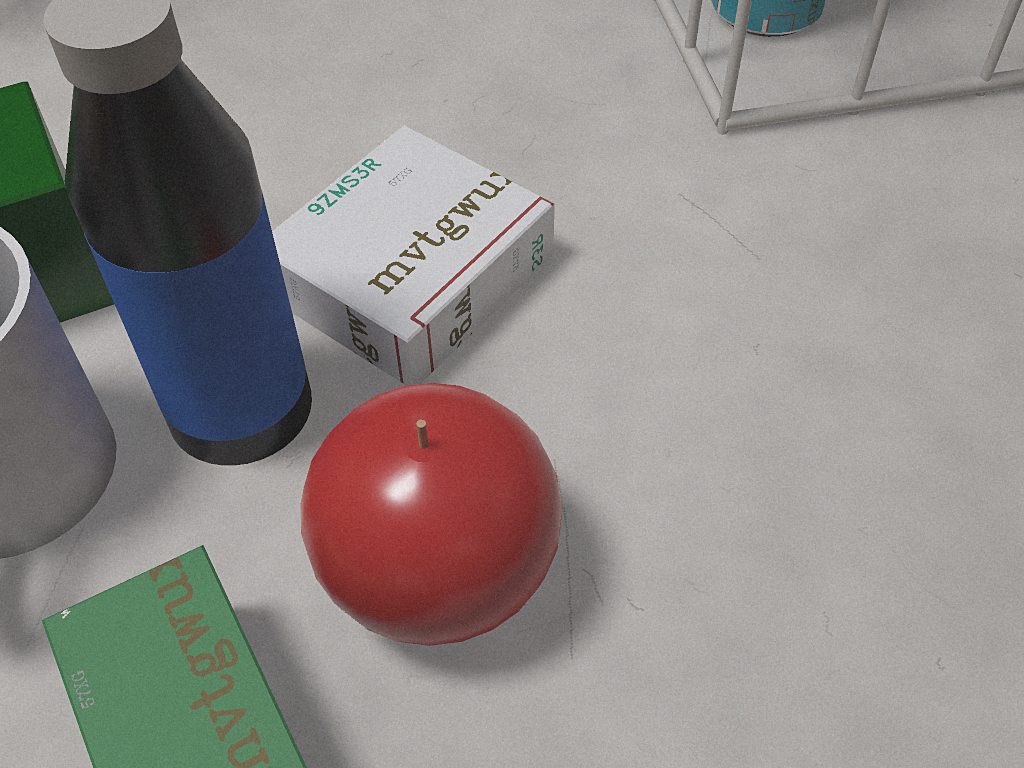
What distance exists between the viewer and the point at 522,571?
312 mm

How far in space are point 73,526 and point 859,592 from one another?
25.5cm

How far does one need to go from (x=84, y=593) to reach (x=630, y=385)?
0.642 feet

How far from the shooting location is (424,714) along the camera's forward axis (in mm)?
335

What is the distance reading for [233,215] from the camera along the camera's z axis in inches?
12.23

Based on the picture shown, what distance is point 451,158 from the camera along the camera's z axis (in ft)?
1.44

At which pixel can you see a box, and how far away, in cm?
(411,253), 40.9 cm

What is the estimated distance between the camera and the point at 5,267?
350mm

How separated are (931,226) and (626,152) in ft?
0.42

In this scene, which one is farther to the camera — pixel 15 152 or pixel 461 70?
pixel 461 70

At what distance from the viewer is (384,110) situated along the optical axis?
501 millimetres

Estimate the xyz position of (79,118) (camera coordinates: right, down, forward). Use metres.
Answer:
(-0.110, -0.067, 0.288)

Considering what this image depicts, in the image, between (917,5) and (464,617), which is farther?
(917,5)

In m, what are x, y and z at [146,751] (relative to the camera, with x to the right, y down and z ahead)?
(-0.093, 0.093, 0.288)

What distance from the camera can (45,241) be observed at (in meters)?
0.40

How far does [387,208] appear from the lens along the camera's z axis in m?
0.42

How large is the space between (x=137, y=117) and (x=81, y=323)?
0.17 meters

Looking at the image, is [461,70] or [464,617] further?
[461,70]
